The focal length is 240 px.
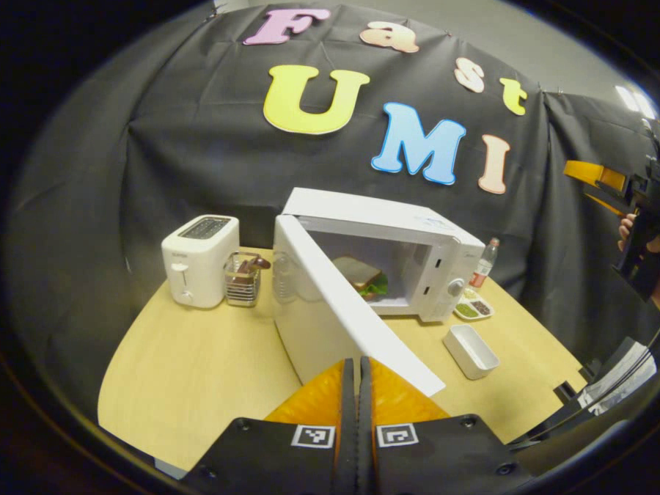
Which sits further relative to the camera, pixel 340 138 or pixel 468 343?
pixel 340 138

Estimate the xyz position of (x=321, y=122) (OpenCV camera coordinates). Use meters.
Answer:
(-0.039, -0.472, 0.681)

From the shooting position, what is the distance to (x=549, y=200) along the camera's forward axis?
79.7 centimetres

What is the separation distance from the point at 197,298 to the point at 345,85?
870 millimetres

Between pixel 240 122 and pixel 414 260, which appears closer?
pixel 414 260

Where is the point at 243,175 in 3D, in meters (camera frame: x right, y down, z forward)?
(-0.286, -0.266, 0.700)

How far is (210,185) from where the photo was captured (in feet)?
2.249

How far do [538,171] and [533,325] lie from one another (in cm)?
91.8

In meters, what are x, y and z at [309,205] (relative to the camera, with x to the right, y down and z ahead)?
(-0.045, -0.099, 0.481)

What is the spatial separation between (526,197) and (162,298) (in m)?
1.551

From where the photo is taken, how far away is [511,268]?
3.146 ft

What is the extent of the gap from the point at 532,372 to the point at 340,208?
27.85 inches

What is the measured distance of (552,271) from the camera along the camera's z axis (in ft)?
2.539

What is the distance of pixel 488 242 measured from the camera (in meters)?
0.942

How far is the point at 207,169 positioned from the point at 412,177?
733mm

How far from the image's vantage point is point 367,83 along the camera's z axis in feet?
2.121

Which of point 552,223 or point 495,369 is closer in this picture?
point 495,369

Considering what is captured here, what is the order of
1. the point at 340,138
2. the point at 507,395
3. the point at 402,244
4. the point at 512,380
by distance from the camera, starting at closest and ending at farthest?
1. the point at 507,395
2. the point at 512,380
3. the point at 402,244
4. the point at 340,138

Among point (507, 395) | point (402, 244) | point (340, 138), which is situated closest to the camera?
point (507, 395)

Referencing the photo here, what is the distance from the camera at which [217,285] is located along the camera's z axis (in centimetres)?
49.5

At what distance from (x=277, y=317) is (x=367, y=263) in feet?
1.043

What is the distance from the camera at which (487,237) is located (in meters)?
0.939

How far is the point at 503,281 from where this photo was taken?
97.9 centimetres
